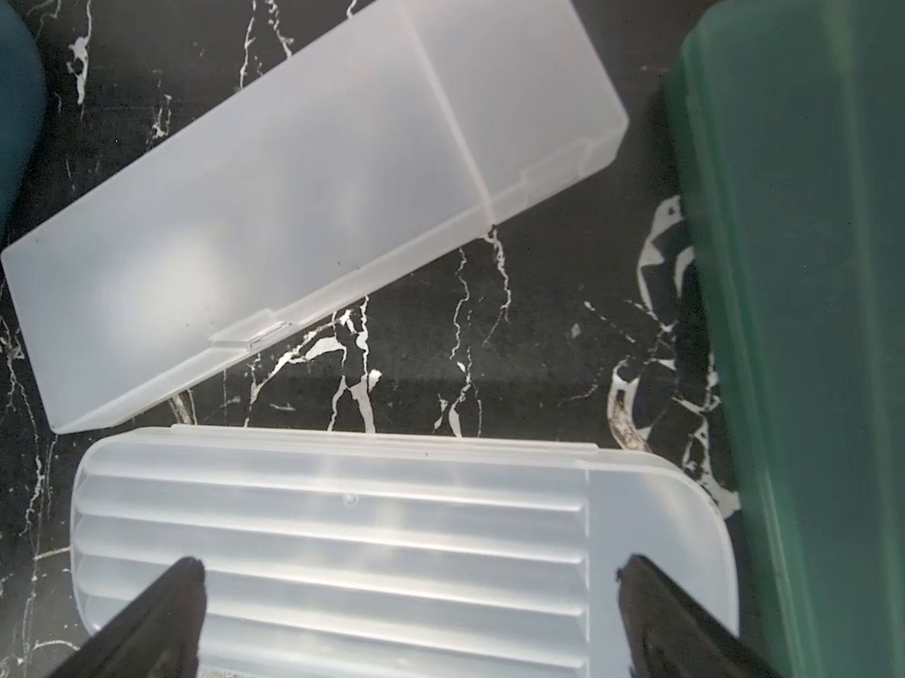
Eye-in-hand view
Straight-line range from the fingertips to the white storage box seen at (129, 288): 13.3 cm.
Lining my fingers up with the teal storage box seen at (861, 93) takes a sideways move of 11.0 cm right.
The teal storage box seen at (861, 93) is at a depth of 11.0 cm.
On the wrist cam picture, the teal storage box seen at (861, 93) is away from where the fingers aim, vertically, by 8.7 cm up.
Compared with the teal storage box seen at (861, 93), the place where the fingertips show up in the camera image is lower.
